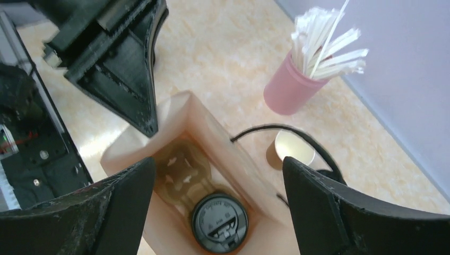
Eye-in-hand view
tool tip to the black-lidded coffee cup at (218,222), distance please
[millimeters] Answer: 243 mm
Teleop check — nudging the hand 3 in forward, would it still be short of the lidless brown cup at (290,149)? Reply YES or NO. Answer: YES
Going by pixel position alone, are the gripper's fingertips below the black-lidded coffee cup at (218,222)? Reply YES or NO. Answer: NO
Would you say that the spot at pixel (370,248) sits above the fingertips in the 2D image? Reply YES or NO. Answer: NO
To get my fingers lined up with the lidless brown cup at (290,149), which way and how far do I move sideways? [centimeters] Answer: 13.6 cm right
